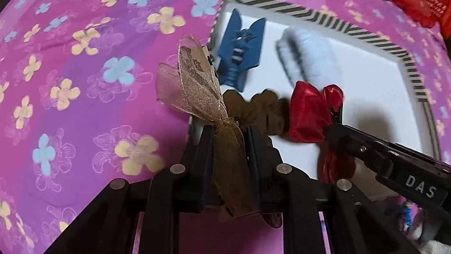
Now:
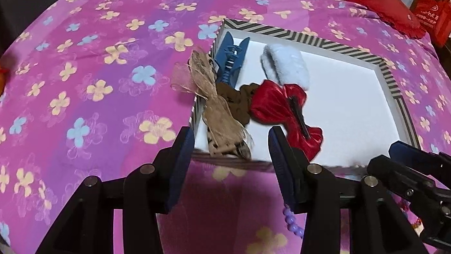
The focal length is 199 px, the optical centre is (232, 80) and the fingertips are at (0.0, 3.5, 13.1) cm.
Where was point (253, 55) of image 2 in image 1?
[268, 41]
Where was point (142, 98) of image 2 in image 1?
[117, 106]
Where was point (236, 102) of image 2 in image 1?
[251, 121]
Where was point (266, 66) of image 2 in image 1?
[286, 57]
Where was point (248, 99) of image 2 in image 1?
[266, 115]
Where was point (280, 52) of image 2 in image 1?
[309, 43]
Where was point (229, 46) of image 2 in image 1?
[237, 30]
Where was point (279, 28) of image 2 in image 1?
[298, 6]
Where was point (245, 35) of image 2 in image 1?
[256, 13]
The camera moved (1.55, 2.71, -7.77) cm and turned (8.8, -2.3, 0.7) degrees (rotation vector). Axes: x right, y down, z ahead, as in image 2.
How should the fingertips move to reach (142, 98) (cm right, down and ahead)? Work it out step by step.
In image 1: (117, 106)
Lens distortion: significant, but it mostly cancels in the depth
Without the rotation = (117, 106) rotated by (-8.8, 2.3, -0.7) degrees = (124, 138)
Shift in y = 138 - 98 = 40 px
Pixels from centre = 138 - 80 = 58 px
Depth = (focal length · move down - pixels from centre · move ahead) / shift = (199 · 2.71 - 58 · (-7.77)) / 40 = (539.29 - (-450.66)) / 40 = 989.95 / 40 = 24.7 cm
Right of the camera ≈ -12.1 cm
Down from the camera ≈ 2.5 cm
From the fingertips = (right, down, depth) - fingertips = (-12.1, 2.5, 24.7) - (0.0, 3.5, 13.1) = (-12.1, -1.0, 11.6) cm
Between the fingers? no
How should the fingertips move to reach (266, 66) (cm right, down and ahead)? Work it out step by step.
In image 1: (286, 57)
Lens distortion: small
Without the rotation = (286, 57) rotated by (-8.8, 2.3, -0.7) degrees = (294, 87)
Shift in x = 294 - 266 = 28 px
Pixels from centre = 294 - 232 = 62 px
Depth = (focal length · move right - pixels from centre · move ahead) / shift = (199 · 1.55 - 62 · (-7.77)) / 28 = (308.45 - (-481.74)) / 28 = 790.19 / 28 = 28.2 cm
Right of the camera ≈ 5.0 cm
Down from the camera ≈ -2.0 cm
From the fingertips = (right, down, depth) - fingertips = (5.0, -2.0, 28.2) - (0.0, 3.5, 13.1) = (5.0, -5.5, 15.1) cm
Between the fingers? no
